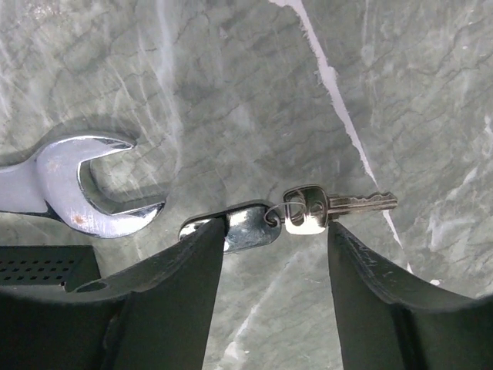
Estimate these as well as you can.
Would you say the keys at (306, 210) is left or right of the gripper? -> right
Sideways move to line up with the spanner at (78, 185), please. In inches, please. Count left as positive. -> 3.1
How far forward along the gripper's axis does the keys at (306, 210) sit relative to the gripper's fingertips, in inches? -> 0.3
